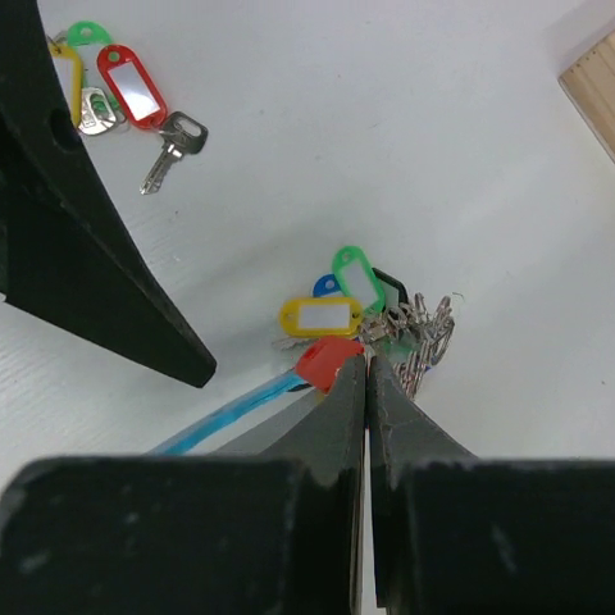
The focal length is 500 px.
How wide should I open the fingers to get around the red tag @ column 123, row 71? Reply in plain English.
About 21 millimetres.
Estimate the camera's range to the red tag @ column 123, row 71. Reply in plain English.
The red tag @ column 123, row 71 sits about 272 millimetres away.
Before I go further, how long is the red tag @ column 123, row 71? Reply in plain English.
My estimate is 50 millimetres.
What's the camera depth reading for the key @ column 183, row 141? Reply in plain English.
Around 283 millimetres.
